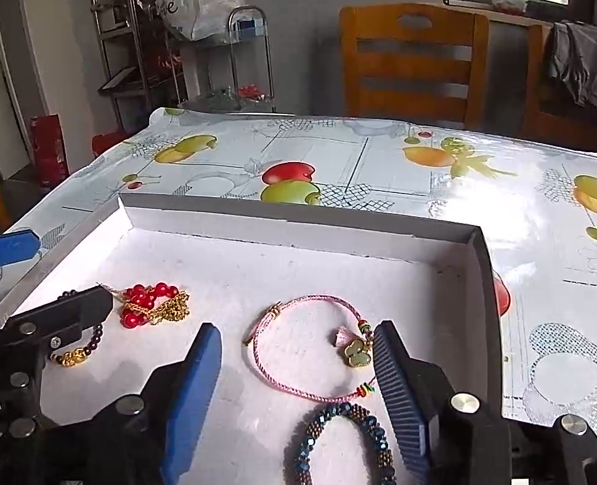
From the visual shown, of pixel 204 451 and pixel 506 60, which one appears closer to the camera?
pixel 204 451

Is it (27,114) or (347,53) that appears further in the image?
(27,114)

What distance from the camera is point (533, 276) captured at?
23.8cm

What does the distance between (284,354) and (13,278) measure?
267 mm

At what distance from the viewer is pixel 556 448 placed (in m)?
0.060

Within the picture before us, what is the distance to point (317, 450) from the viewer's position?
0.158 meters

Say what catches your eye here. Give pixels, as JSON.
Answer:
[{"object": "pink bracelet", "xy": [358, 352]}]

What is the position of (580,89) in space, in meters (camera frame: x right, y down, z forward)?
(0.729, -0.394, 0.720)

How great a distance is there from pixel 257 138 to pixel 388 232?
0.891ft

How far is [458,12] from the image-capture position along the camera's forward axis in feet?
2.693

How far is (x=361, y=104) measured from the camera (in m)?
1.039

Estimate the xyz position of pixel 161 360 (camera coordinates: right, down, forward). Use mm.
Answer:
(-81, 70, 206)

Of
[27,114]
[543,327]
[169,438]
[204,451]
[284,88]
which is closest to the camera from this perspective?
[169,438]

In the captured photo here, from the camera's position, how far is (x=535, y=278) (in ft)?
0.776

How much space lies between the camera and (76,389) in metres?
0.187

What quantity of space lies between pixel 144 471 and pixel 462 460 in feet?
0.214

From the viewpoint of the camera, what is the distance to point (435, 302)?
0.738 ft

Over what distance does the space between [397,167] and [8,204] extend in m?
2.754
